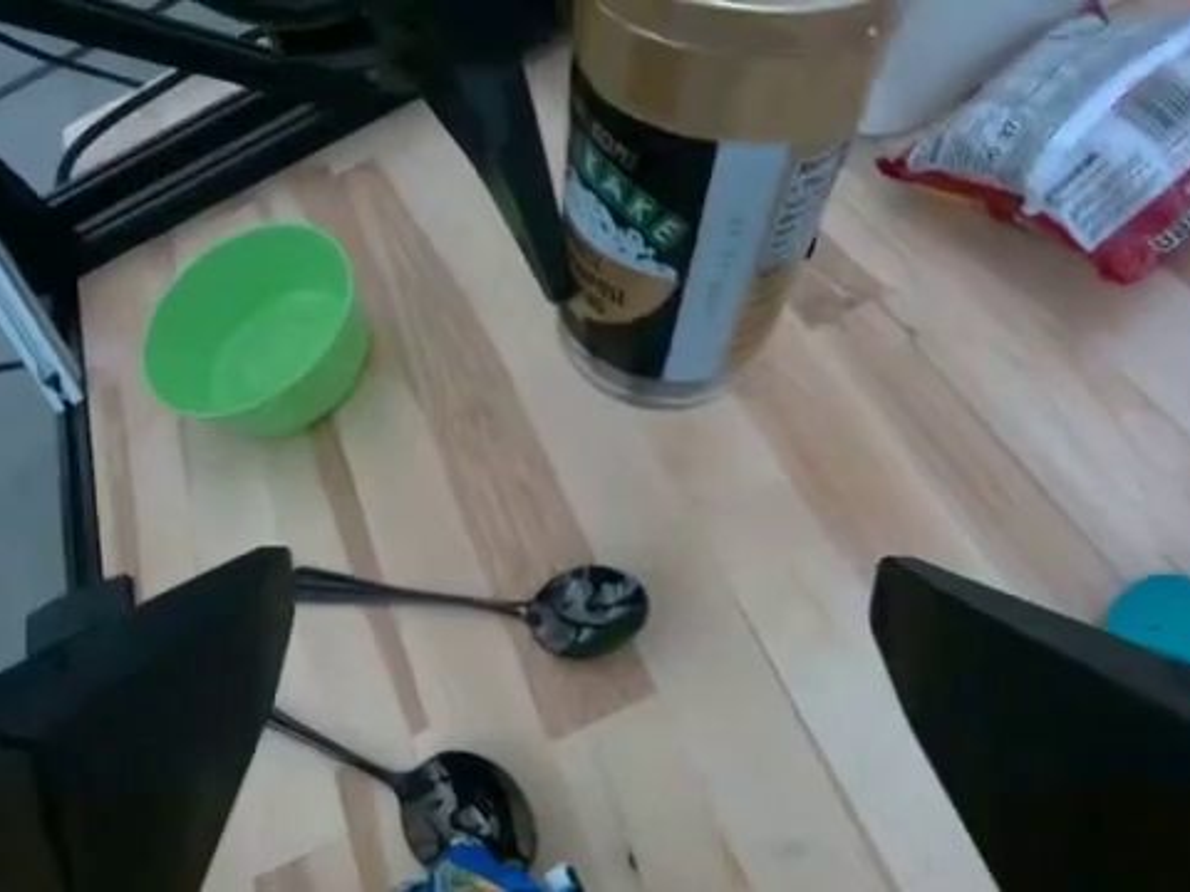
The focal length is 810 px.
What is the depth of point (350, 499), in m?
0.392
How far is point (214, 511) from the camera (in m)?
0.411
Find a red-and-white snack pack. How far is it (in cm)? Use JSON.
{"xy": [1126, 122], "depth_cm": 31.7}
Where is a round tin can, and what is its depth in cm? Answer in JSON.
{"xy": [720, 87], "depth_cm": 13.5}
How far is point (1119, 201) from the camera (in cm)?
31.3
